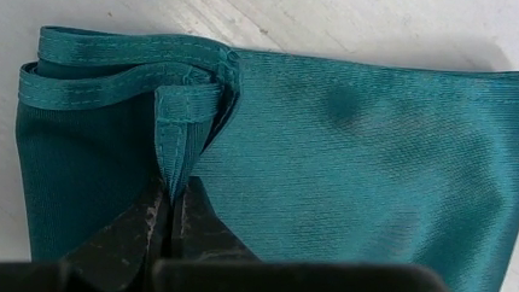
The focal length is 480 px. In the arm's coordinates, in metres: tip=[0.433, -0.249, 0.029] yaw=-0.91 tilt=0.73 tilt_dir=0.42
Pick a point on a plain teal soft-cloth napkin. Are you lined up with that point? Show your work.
Plain teal soft-cloth napkin: at (326, 159)
Going straight down, the gripper lands at: (173, 179)
Offset right in the picture ≈ 0.053 m
Offset up in the picture ≈ 0.004 m
Picture right, in the arm's axes = (cos(yaw), sin(yaw)) = (cos(-0.91), sin(-0.91)) = (0.614, -0.790)
Picture up, in the arm's axes = (-sin(yaw), cos(yaw)) = (0.790, 0.614)
Move = offset right · picture right + offset up · picture up = 0.053 · (0.614, -0.790) + 0.004 · (0.790, 0.614) = (0.036, -0.039) m
New position = tip + move = (0.433, -0.249) + (0.036, -0.039) = (0.469, -0.288) m
Distance to move = √(0.036² + (-0.039)²) = 0.053 m
Lined up (within 0.02 m)? 0.053 ≥ 0.02, so no
